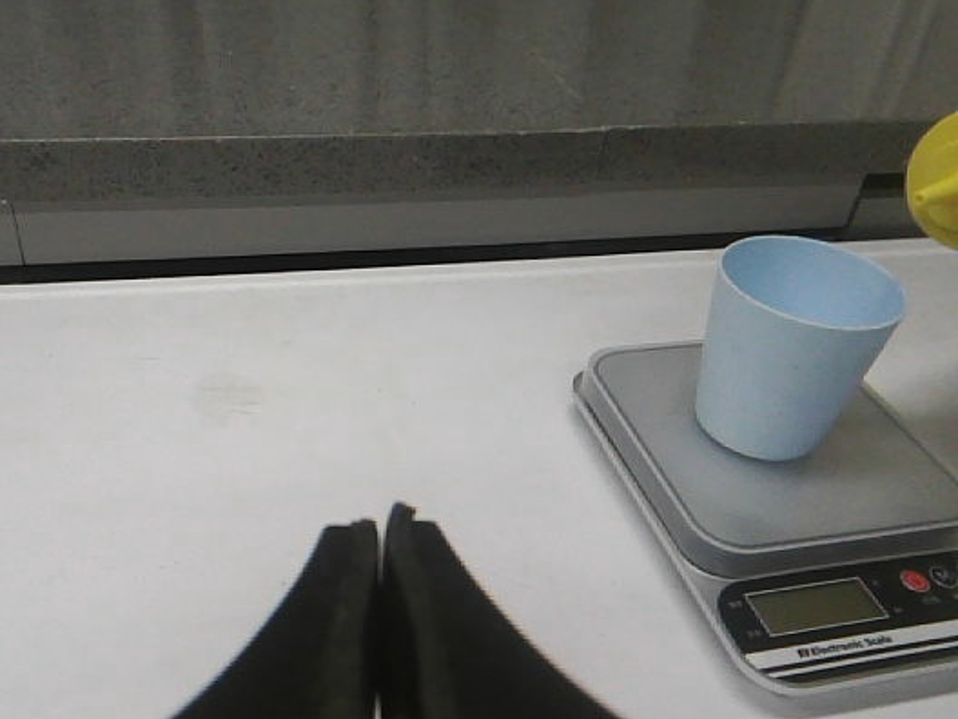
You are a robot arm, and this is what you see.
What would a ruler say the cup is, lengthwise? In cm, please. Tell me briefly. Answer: The real-world length of the cup comes to approximately 10.1cm.
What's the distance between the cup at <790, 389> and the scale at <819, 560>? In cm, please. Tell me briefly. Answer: From the cup at <790, 389> to the scale at <819, 560> it is 7.4cm.
